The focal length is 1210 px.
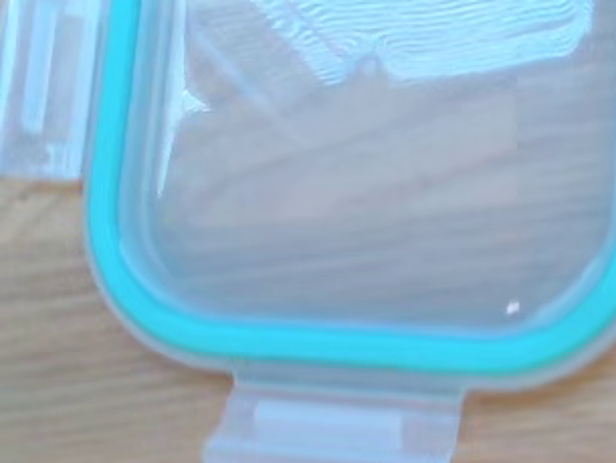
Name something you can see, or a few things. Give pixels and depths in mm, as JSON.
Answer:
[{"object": "lid", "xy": [384, 91], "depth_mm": 264}]

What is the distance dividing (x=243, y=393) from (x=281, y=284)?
0.025m

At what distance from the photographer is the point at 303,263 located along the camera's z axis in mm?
263

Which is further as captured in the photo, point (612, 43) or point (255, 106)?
point (255, 106)

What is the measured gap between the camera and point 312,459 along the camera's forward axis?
0.830ft

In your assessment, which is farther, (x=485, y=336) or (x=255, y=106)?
(x=255, y=106)

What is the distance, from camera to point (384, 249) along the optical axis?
258mm

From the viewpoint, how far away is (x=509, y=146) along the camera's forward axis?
0.830 feet

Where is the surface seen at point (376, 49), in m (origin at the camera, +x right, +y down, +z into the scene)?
(0.015, -0.040, 0.267)

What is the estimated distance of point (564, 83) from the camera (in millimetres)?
251

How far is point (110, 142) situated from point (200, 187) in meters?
0.023

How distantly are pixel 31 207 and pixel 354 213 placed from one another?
0.078 meters

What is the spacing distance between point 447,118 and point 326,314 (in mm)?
50

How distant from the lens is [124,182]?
10.82 inches

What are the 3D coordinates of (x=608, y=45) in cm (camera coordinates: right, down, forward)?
(6.3, -3.9, 25.0)

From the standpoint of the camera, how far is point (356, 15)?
26.9cm

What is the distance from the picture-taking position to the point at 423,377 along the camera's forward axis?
0.810 ft
